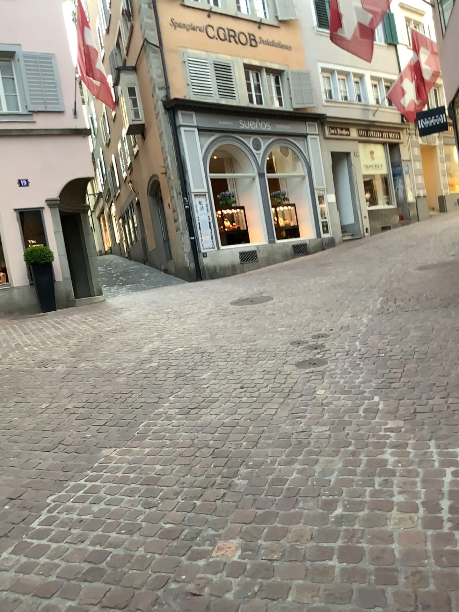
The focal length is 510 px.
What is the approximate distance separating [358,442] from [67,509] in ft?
5.24

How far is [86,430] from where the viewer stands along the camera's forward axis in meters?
3.67

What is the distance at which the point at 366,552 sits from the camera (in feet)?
6.24

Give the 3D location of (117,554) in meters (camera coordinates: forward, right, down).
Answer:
(2.20, -0.48, 1.10)

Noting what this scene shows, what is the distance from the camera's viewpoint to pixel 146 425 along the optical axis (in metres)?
3.61

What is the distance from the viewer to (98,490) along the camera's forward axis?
9.14ft

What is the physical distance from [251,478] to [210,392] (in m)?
1.54

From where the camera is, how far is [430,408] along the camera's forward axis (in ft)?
10.1

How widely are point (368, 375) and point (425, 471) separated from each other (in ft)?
5.05

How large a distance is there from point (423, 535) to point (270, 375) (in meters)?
2.45

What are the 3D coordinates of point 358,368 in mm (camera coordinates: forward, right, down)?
(4113, 1053, 557)

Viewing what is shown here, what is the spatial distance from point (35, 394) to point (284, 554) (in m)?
3.36

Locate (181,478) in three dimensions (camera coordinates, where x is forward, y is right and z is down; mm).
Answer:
(2775, -255, 976)

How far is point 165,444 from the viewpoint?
3.24m

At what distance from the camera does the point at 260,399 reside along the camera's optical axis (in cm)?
381

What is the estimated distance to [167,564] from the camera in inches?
81.9

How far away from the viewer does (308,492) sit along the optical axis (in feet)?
7.87
